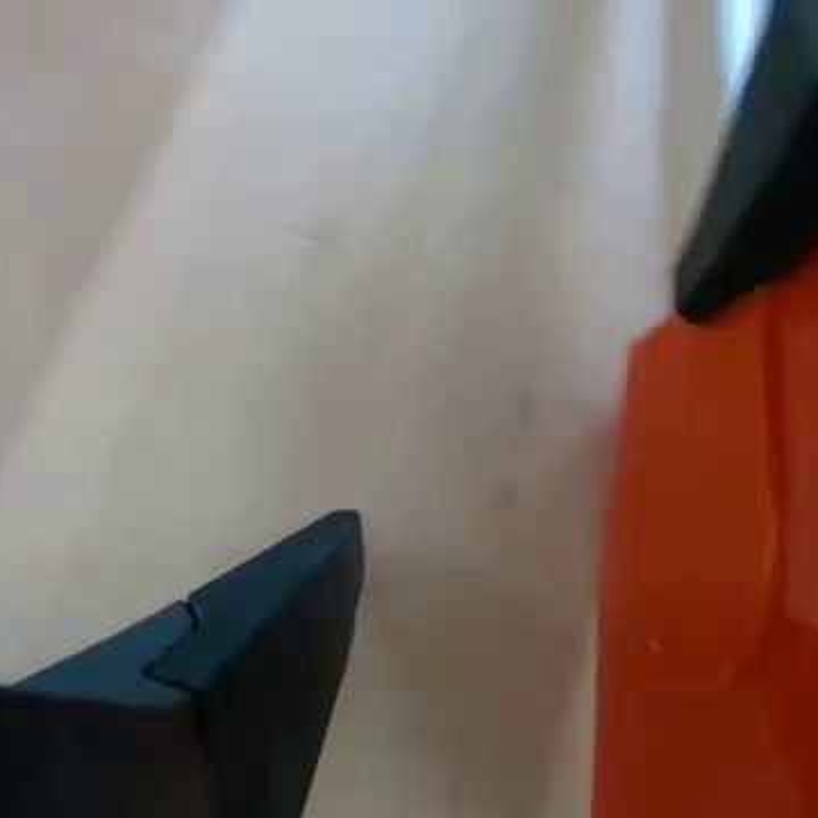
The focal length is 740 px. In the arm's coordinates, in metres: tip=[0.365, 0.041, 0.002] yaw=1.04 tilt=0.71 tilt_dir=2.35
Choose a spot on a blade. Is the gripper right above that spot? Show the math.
Blade: pixel (771, 566)
Where the gripper would land: (521, 553)
Gap right in the image ≈ 0.013 m
Gap up in the image ≈ -0.008 m
Image right, in the arm's axes = (cos(yaw), sin(yaw)) = (cos(1.04), sin(1.04)) = (0.506, 0.862)
Image up, in the arm's axes = (-sin(yaw), cos(yaw)) = (-0.862, 0.506)
Move = gap right * image right + gap up * image up = 0.013 * (0.506, 0.862) + (-0.008) * (-0.862, 0.506) = (0.013, 0.007) m
Goal = tip + move = (0.365, 0.041) + (0.013, 0.007) = (0.378, 0.048) m
Length of the move = sqrt(0.013^2 + 0.007^2) = 0.015 m
Lined up (within 0.02 m)? 0.015 < 0.02, so yes
